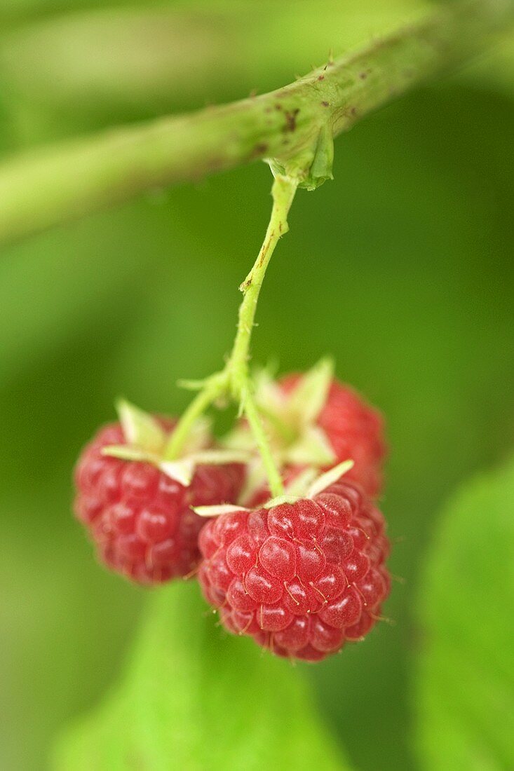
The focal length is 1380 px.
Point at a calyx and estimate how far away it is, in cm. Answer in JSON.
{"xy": [158, 439], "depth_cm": 14.5}
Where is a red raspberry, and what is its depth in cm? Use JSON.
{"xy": [299, 571], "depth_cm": 12.6}
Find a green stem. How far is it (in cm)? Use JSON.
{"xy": [242, 348], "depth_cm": 12.3}
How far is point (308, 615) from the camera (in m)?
0.127
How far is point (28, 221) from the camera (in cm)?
9.2
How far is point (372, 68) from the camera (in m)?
0.114
